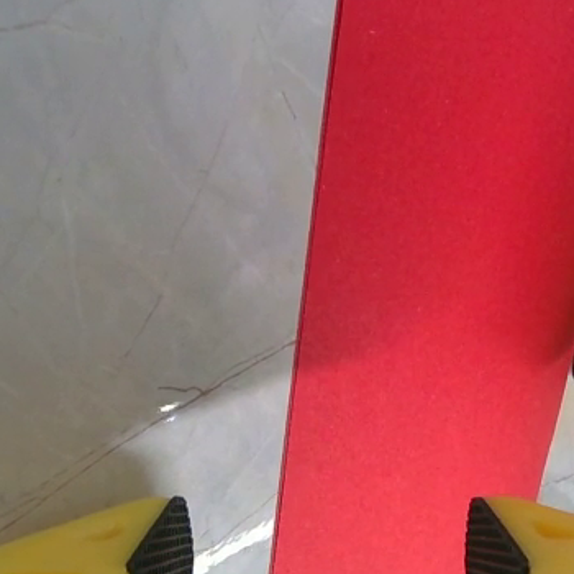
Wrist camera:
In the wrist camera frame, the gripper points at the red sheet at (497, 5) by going up.
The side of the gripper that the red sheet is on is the right.
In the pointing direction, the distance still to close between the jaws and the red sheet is 0.06 m.
